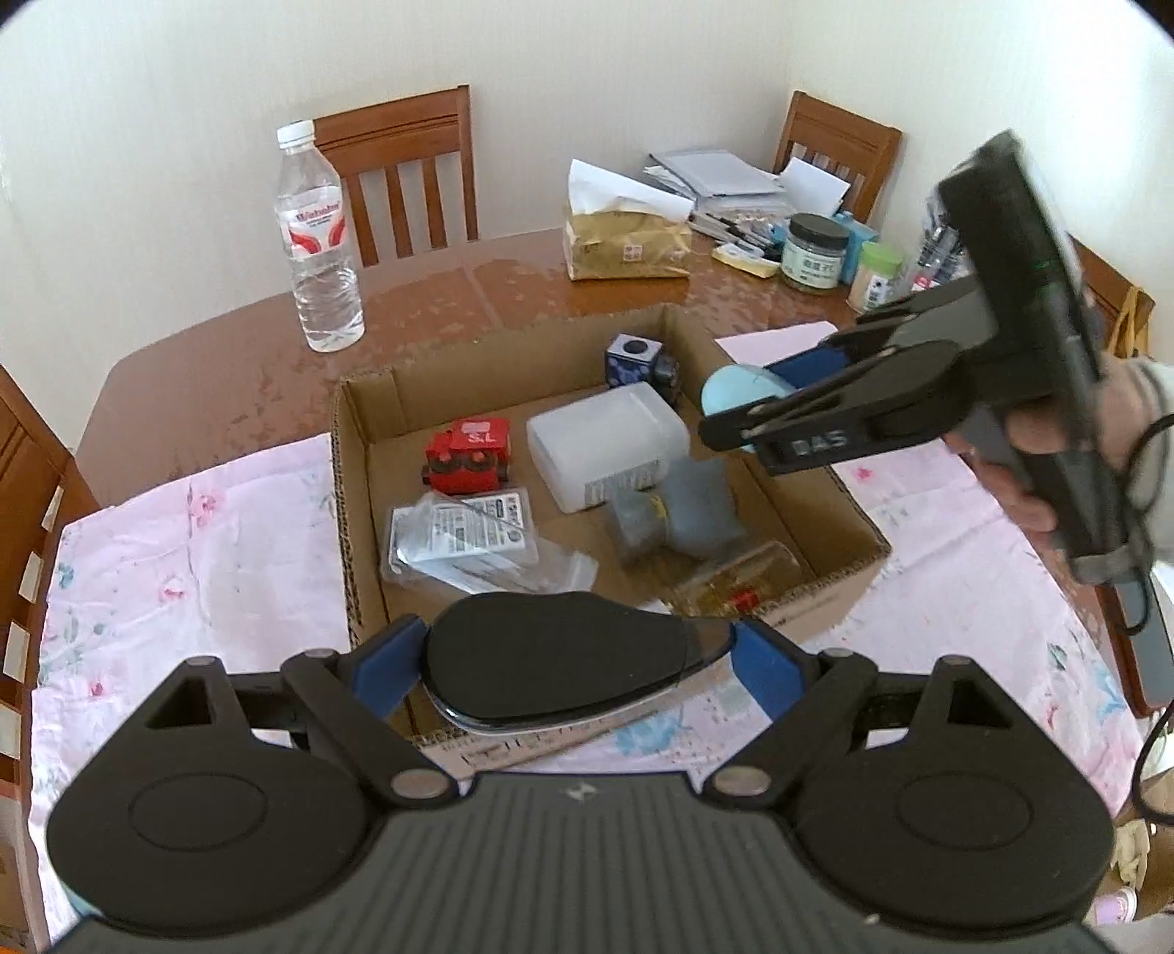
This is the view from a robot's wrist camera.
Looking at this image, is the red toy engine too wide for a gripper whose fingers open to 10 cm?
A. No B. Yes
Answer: A. No
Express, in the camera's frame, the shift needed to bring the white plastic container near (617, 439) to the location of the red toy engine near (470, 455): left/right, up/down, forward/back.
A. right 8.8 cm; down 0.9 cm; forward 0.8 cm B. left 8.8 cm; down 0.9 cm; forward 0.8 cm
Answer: B. left 8.8 cm; down 0.9 cm; forward 0.8 cm
